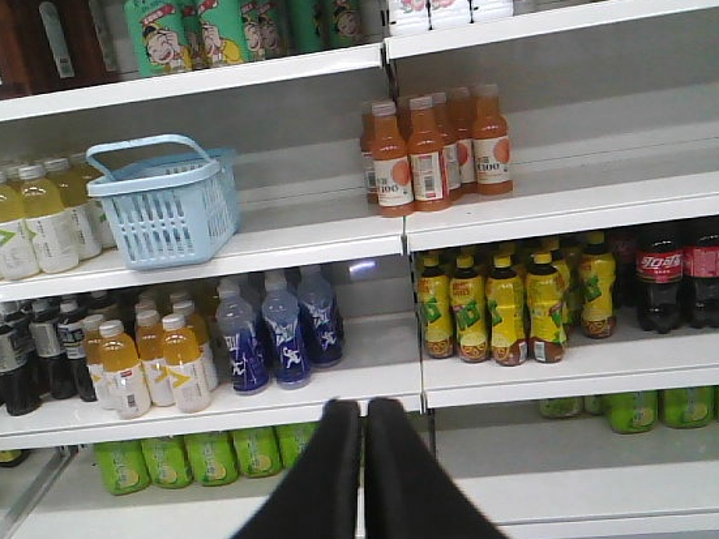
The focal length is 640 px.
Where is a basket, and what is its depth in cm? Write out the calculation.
Pixel: (171, 208)
Edges: (104, 208), (235, 192)
Span in pixels = sqrt((235 - 104)^2 + (208 - 192)^2) = 132 px
Physical span ≈ 20.0 cm
Distance from the camera = focal length * physical span / span in pixels = 640 * 20.0 / 132 = 97.0 cm
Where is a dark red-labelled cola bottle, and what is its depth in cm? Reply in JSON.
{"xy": [658, 239], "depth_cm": 117.5}
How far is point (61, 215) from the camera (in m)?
1.039
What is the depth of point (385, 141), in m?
0.988
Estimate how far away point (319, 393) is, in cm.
105.7
